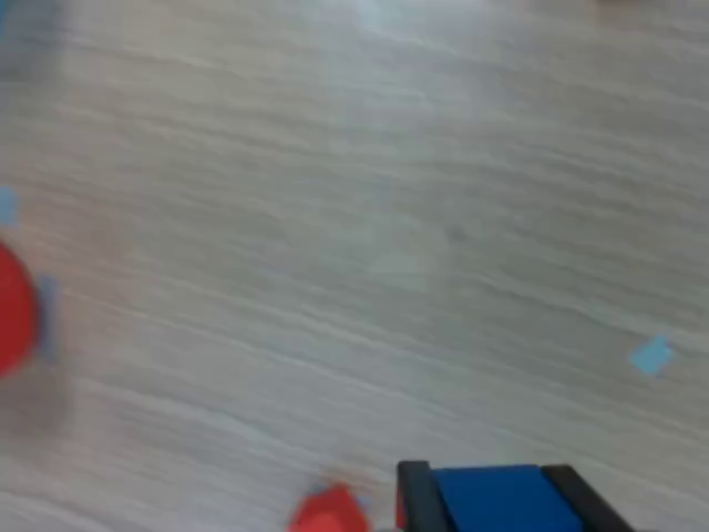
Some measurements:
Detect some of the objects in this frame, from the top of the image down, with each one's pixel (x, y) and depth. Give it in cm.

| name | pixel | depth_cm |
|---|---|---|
| blue tape piece | [47, 286] | 32.7 |
| blue tape piece | [651, 357] | 26.8 |

